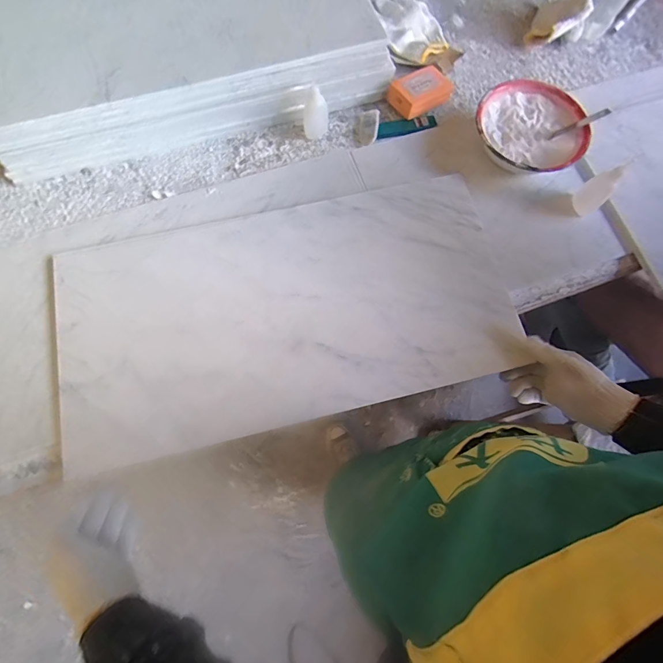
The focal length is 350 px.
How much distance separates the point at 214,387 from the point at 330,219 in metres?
0.29

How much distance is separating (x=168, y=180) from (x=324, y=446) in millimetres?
887

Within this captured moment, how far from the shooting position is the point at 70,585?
0.36 m

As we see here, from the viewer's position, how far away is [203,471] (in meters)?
1.14

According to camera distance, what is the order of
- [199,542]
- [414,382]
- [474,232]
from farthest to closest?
[199,542]
[474,232]
[414,382]

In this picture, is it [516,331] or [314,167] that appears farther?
[314,167]

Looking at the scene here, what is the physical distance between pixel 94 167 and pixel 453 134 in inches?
22.51

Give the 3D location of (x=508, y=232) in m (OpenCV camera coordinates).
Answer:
(0.261, -0.146, 0.518)

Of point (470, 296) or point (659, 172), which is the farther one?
point (659, 172)

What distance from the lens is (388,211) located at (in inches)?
20.52

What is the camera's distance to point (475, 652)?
0.545 feet

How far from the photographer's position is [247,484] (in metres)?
1.15

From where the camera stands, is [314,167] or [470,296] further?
[314,167]

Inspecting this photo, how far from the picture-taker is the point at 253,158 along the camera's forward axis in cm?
56.6

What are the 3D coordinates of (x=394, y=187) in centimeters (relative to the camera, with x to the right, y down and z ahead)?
(9.5, -21.9, 53.6)

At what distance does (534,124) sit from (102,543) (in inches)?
32.82

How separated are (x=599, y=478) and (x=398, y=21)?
2.532 ft

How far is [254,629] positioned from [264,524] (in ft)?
0.91

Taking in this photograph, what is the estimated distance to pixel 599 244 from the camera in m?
0.52

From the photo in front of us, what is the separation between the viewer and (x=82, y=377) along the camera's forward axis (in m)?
0.45

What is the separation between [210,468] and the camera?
45.16 inches

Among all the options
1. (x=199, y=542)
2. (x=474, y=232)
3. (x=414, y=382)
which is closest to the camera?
(x=414, y=382)

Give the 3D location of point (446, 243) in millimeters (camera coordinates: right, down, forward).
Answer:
(166, -128, 507)
